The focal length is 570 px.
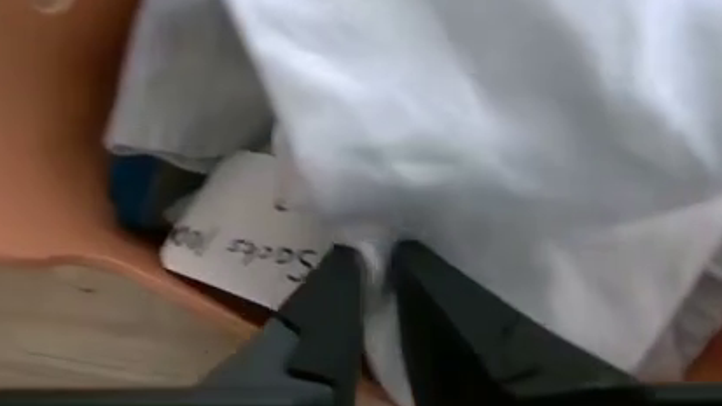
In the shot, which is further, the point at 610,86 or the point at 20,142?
the point at 20,142

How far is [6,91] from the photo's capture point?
11.4 cm

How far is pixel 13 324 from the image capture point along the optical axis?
0.565 feet

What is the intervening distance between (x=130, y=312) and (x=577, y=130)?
14.0 centimetres

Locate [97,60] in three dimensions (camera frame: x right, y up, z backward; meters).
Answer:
(-0.067, 0.036, -0.137)

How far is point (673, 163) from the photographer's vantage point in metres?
0.098

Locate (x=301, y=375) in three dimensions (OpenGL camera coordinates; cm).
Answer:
(-0.6, -1.8, -6.0)

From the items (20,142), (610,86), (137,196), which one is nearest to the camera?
(610,86)

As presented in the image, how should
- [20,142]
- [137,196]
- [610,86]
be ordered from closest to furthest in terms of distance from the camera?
1. [610,86]
2. [20,142]
3. [137,196]

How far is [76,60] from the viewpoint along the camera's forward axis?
131 mm

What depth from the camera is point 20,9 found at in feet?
0.370

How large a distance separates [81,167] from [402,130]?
3.32 inches

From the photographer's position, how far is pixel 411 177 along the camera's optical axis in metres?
0.099

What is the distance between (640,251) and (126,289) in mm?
143

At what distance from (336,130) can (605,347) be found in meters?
0.074

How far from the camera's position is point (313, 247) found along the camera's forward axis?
0.116 metres

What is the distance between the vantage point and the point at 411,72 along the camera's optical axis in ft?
0.332

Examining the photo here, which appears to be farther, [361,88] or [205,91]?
[205,91]

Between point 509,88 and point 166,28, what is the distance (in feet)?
0.257

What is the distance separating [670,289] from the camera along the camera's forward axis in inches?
5.01

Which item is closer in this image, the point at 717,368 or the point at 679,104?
the point at 679,104

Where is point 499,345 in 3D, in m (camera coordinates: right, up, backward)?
(0.016, -0.016, -0.068)

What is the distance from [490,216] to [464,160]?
0.041ft
